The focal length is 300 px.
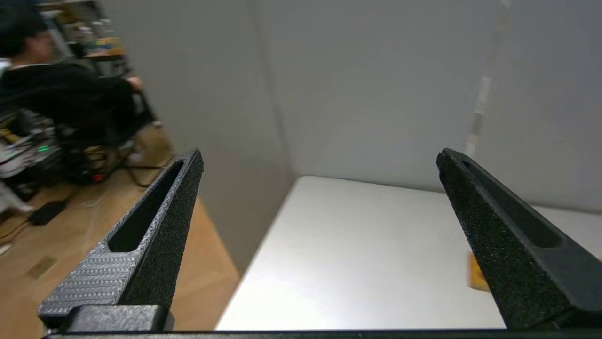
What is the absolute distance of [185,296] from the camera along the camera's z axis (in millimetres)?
1489

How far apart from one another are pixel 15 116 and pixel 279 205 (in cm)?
254.6

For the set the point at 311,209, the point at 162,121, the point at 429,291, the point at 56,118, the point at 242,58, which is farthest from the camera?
the point at 56,118

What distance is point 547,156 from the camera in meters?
0.56

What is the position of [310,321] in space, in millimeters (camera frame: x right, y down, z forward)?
(21, 263, 515)

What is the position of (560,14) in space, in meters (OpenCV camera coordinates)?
(0.377, -0.220, 0.433)

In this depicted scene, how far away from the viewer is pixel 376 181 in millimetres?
743

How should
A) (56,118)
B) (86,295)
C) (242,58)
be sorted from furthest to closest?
1. (56,118)
2. (242,58)
3. (86,295)

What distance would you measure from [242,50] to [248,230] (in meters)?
0.67

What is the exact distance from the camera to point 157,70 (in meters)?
0.74

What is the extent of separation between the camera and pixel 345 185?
768mm

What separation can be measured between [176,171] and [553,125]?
65.3cm

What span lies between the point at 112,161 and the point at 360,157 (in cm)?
262.9

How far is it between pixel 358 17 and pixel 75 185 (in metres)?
2.90

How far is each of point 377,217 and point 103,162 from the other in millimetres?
2697

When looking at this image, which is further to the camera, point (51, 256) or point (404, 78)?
point (51, 256)

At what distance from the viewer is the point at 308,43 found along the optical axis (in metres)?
0.57

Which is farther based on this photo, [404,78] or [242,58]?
[242,58]

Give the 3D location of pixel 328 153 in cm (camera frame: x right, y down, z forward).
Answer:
(7.2, -3.4, 73.4)

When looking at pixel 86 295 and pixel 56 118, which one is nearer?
pixel 86 295

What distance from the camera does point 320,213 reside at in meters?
0.71

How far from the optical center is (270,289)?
57.6cm

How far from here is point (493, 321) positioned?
0.47 meters
